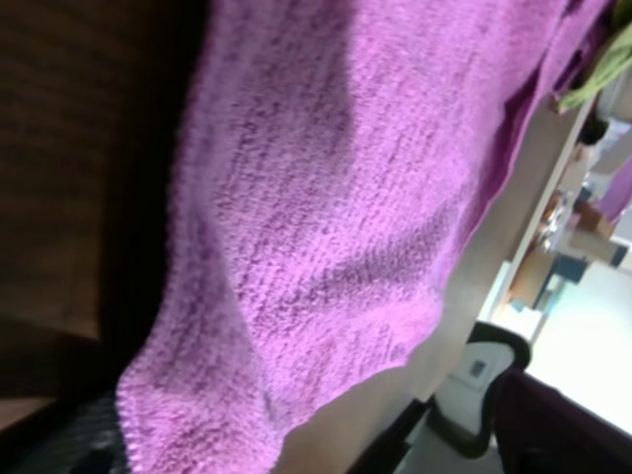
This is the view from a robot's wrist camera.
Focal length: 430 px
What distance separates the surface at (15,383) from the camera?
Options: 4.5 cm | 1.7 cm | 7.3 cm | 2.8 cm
7.3 cm
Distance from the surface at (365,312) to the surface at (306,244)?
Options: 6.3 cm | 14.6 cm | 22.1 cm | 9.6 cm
6.3 cm
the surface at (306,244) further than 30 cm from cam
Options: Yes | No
No
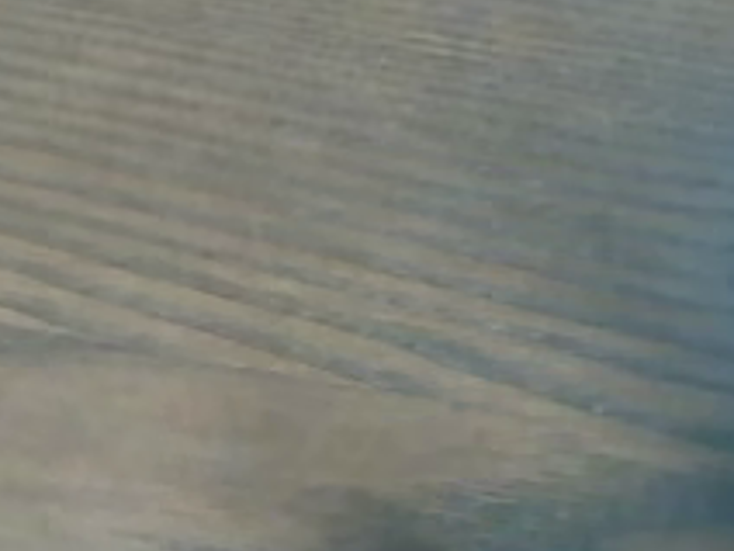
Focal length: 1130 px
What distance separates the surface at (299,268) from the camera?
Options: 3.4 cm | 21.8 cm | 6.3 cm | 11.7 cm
21.8 cm
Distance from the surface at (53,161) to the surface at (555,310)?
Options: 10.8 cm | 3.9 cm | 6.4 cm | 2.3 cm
10.8 cm
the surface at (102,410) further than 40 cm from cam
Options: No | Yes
No
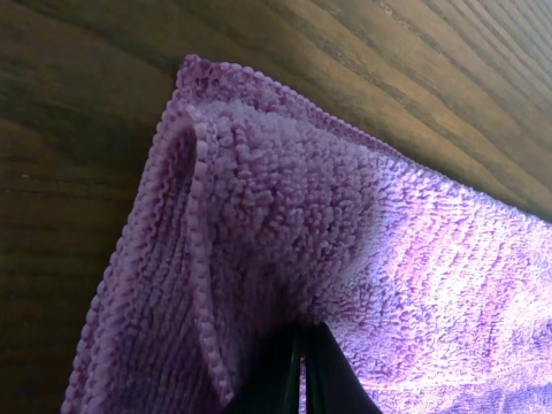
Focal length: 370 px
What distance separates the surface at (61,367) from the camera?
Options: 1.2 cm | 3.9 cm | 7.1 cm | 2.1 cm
7.1 cm
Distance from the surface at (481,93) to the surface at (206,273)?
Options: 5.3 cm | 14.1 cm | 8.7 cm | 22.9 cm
14.1 cm
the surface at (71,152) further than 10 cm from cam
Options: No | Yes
No
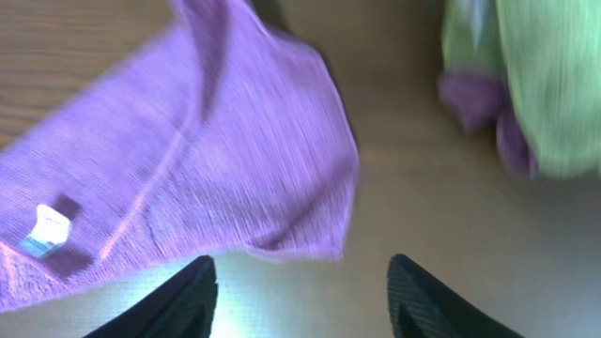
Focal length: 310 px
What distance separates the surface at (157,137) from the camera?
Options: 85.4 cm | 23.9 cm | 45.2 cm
23.9 cm
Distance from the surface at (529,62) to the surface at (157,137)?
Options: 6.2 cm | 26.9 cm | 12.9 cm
26.9 cm
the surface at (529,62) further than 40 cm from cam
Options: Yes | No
No
